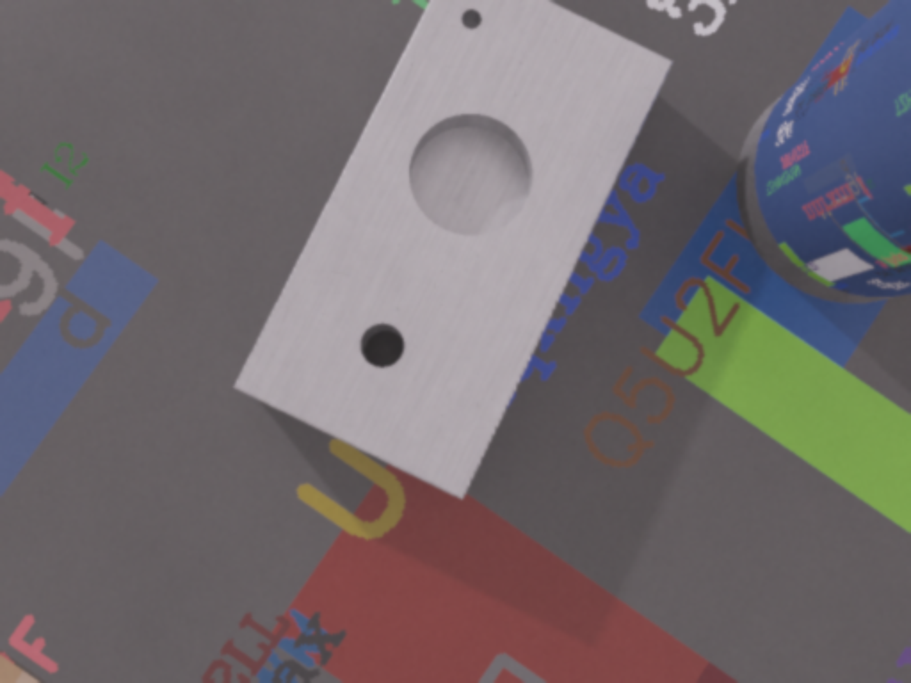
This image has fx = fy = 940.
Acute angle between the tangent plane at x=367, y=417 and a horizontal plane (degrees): 0 degrees
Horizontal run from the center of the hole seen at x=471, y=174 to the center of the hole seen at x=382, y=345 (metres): 0.049 m
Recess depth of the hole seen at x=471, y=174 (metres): 0.011 m
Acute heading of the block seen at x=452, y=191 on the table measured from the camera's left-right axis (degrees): 64 degrees
